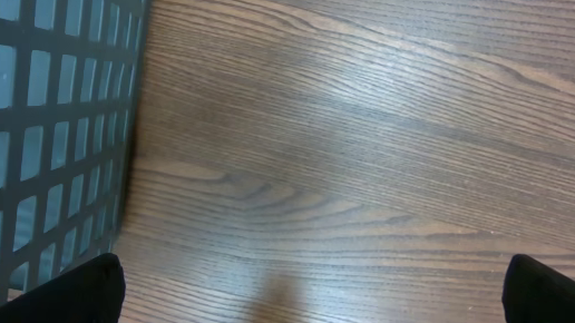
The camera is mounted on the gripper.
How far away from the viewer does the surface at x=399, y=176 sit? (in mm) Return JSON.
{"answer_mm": 343}

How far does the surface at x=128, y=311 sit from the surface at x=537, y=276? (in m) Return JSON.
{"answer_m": 0.401}

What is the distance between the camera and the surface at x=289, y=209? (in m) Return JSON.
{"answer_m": 0.355}

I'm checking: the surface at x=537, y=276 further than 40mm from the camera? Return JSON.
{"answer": true}

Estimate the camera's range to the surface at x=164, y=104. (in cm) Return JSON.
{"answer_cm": 34.2}

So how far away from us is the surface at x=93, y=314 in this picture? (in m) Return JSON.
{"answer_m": 0.088}

